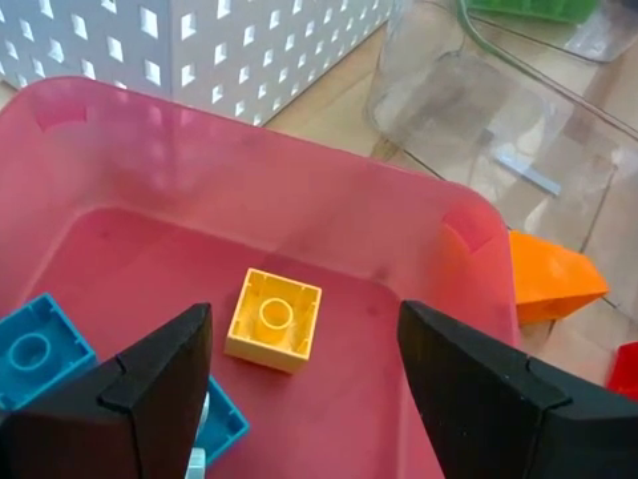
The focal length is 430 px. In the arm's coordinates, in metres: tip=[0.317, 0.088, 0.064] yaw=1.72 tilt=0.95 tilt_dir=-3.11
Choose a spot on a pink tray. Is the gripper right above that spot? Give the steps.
Pink tray: at (399, 228)
Spot straight below the gripper: (263, 398)
Error right in the image ≈ 0.054 m
Error up in the image ≈ 0.065 m
Image right, in the arm's axes = (cos(yaw), sin(yaw)) = (cos(1.72), sin(1.72)) = (-0.149, 0.989)
Image up, in the arm's axes = (-sin(yaw), cos(yaw)) = (-0.989, -0.149)
Move = error right · image right + error up · image up = 0.054 · (-0.149, 0.989) + 0.065 · (-0.989, -0.149) = (-0.072, 0.044) m
Target = tip + move = (0.317, 0.088) + (-0.072, 0.044) = (0.245, 0.132) m
Distance to move = √((-0.072)² + 0.044²) = 0.084 m
Lined up (within 0.02 m)? 0.084 ≥ 0.02, so no
